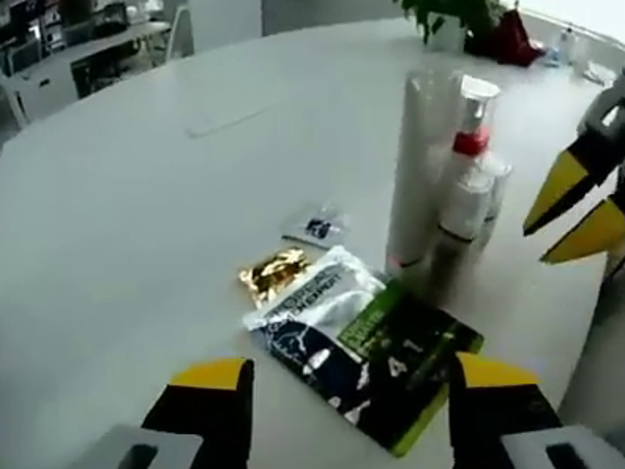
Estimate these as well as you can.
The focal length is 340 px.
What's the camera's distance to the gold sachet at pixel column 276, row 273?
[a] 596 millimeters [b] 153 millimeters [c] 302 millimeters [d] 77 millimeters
[c]
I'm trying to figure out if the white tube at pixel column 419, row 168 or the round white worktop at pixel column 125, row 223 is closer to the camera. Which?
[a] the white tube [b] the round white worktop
[a]
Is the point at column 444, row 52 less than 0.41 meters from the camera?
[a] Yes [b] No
[b]
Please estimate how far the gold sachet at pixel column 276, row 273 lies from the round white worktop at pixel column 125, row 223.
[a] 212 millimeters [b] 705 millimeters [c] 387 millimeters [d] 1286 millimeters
[a]
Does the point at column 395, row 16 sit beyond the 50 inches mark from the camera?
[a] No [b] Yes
[b]
